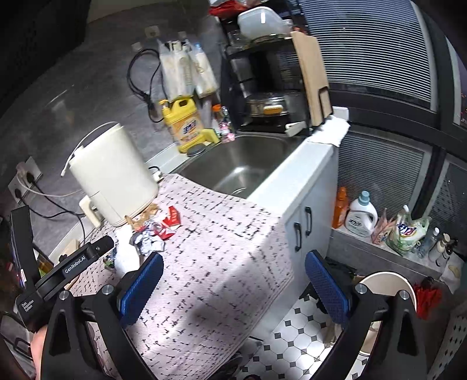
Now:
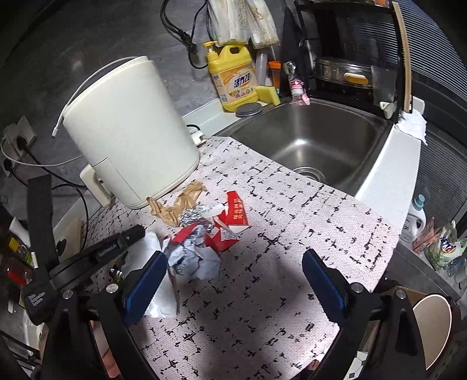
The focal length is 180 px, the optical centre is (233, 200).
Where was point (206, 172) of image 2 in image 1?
[162, 198]
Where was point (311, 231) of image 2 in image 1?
[213, 222]
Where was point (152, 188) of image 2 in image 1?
[129, 212]
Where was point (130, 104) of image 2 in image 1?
[111, 158]
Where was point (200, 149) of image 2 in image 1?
[159, 184]
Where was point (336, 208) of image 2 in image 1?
[231, 207]
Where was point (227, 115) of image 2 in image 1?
[181, 156]
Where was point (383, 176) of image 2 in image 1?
[276, 181]
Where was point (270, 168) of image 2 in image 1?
[198, 191]
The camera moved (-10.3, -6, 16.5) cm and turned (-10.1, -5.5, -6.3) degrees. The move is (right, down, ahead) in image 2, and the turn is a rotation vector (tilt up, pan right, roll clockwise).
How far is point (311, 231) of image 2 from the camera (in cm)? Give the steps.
Same point in image 1: (213, 222)
Lens distortion: too large to triangulate
Depth ≈ 20.4 cm
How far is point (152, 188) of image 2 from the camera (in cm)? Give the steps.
Same point in image 1: (129, 212)
Lens distortion: too large to triangulate
Depth ≈ 31.1 cm
